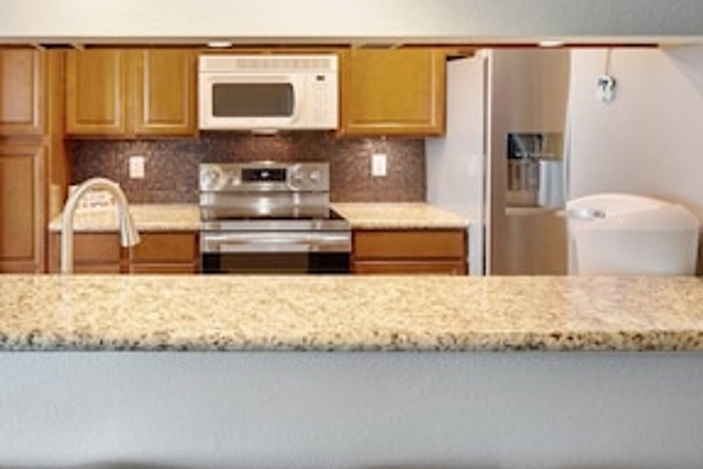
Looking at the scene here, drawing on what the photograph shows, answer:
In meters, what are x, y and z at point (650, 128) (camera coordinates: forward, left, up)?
(2.36, -0.80, 0.31)

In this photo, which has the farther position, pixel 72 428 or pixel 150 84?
pixel 150 84

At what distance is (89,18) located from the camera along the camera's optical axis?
151cm

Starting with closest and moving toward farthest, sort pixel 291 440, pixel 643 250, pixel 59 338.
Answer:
pixel 59 338, pixel 291 440, pixel 643 250

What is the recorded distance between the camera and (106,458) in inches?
61.8

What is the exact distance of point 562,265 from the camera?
3398 mm

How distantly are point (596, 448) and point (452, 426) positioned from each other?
291mm

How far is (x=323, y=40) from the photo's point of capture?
1660 mm

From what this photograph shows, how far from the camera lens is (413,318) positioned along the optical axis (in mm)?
1526

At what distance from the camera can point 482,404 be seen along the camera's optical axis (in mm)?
1700

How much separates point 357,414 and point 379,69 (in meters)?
2.66

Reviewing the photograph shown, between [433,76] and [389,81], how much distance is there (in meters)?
0.22

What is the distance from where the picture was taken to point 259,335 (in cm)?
139

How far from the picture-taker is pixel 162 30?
1.55 metres

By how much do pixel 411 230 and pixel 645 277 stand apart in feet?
6.21

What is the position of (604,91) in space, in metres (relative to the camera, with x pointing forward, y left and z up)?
(2.63, -0.77, 0.46)

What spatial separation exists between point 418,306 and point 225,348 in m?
0.43

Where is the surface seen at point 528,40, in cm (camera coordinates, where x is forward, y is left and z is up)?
(177, -37, 43)

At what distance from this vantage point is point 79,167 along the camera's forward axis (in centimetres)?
402

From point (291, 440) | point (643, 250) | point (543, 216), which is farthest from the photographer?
point (543, 216)

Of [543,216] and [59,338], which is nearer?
[59,338]

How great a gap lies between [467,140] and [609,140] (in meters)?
1.13

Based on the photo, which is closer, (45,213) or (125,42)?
(125,42)
